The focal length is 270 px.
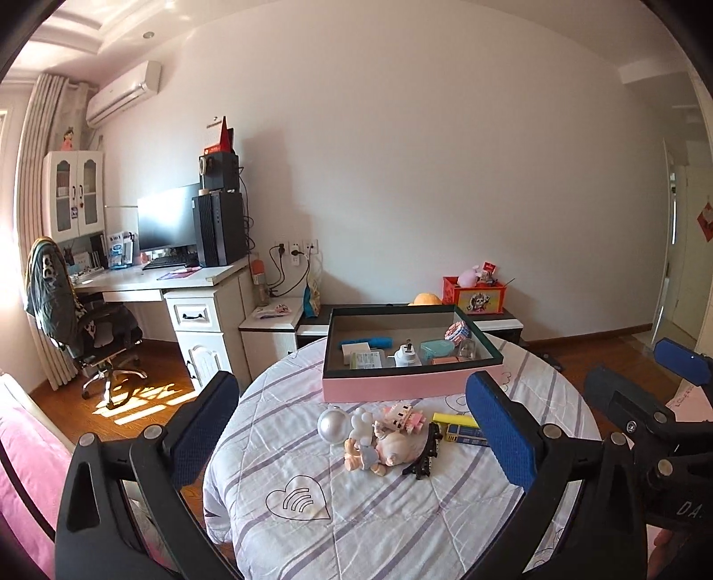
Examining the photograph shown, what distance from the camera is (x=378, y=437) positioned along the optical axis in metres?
0.280

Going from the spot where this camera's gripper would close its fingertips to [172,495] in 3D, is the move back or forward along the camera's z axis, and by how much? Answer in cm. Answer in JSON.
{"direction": "back", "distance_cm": 9.0}

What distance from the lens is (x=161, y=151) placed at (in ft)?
4.543

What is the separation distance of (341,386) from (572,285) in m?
2.036

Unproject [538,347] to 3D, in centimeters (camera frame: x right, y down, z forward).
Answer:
(141.0, 40.2, 166.8)

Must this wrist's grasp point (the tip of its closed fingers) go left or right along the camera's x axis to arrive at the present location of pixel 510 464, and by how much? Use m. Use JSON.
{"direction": "right", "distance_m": 0.051}

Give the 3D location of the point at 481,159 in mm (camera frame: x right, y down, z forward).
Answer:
(783, -797, 1360)

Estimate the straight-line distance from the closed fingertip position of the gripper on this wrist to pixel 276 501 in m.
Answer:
0.219

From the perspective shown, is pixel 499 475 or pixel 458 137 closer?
pixel 499 475

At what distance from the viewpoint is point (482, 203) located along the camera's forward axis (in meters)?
1.436

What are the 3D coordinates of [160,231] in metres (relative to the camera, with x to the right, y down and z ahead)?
(-1.186, -0.385, 1.386)

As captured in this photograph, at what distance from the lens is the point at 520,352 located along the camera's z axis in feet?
1.540

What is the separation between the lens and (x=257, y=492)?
0.753 ft

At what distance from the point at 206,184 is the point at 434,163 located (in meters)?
1.245

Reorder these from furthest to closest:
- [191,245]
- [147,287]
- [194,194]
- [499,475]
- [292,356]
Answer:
1. [191,245]
2. [194,194]
3. [147,287]
4. [292,356]
5. [499,475]

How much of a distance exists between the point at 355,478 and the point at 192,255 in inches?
61.61

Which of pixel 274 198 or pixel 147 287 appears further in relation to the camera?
pixel 274 198

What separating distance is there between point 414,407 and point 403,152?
1406 mm

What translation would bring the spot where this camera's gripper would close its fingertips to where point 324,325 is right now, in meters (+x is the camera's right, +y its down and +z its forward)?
(-0.128, 0.129, 1.246)

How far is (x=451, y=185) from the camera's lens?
141.9cm

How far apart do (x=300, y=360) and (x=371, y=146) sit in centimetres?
130.9

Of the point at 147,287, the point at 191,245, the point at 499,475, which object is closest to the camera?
the point at 499,475

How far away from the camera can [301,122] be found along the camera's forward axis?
1343mm

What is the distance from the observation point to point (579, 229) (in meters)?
1.418

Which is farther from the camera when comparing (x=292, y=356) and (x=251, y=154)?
(x=251, y=154)

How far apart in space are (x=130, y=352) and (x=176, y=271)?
3.305ft

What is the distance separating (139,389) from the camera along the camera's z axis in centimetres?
134.1
